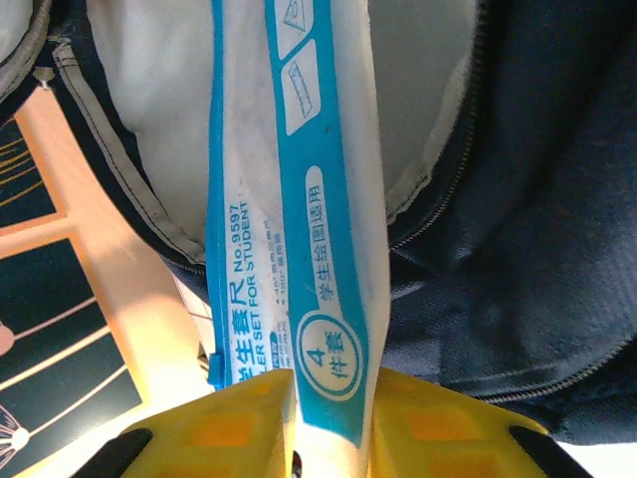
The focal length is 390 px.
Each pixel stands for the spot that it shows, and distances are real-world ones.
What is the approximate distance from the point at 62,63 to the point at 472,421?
10.28 inches

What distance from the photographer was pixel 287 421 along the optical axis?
77mm

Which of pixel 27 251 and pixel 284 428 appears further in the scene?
pixel 27 251

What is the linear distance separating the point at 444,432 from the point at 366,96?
0.197 ft

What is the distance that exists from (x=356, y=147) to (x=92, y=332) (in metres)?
0.702

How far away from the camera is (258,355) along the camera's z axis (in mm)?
122

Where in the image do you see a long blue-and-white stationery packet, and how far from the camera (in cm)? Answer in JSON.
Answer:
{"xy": [300, 199], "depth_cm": 8.9}

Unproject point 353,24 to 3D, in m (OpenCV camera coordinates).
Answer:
(0.007, -0.040, 0.072)

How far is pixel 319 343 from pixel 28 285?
685 mm

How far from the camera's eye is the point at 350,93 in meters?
0.074

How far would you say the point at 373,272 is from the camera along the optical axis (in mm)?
74

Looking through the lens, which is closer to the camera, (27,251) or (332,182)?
(332,182)

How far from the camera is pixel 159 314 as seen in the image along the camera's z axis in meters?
0.699

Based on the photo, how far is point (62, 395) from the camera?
0.615 metres

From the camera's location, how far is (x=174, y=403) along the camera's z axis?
0.706m

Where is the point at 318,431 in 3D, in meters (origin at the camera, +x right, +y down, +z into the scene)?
(0.000, 0.044, 0.091)

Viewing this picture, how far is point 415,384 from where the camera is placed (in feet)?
0.257

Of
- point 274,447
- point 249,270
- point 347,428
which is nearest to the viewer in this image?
point 274,447
